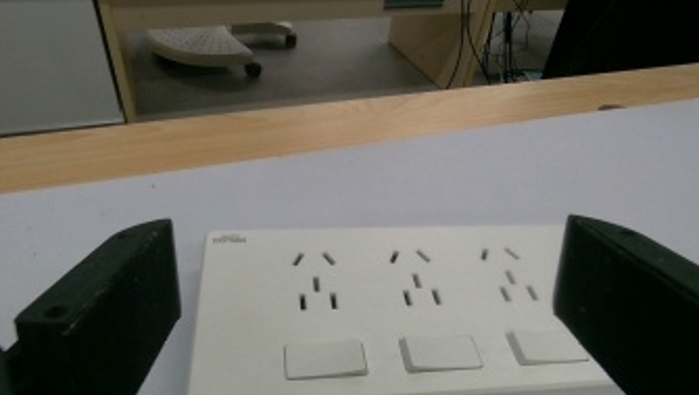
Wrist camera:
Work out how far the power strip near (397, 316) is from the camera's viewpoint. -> ~18cm
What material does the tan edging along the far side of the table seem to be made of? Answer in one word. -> Wood
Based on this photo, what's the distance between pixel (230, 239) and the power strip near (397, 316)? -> ~8cm
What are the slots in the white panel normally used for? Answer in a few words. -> Plugging in electrical devices
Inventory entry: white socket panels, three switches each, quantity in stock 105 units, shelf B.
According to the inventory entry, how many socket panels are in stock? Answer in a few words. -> 105 units
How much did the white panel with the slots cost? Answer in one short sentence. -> The photo can't tell me its price.
